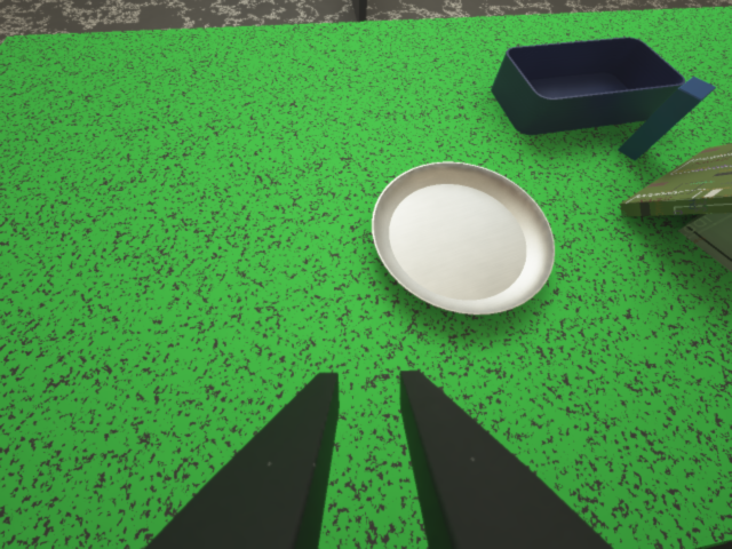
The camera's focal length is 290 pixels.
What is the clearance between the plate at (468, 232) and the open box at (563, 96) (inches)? roughly 3.7 inches
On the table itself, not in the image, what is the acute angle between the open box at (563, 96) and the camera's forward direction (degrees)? roughly 75 deg
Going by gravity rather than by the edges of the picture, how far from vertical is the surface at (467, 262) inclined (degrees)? roughly 90 deg
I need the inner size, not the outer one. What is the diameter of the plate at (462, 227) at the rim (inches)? roughly 5.8 inches
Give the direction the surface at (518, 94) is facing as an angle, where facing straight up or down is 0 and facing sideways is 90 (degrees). roughly 90 deg
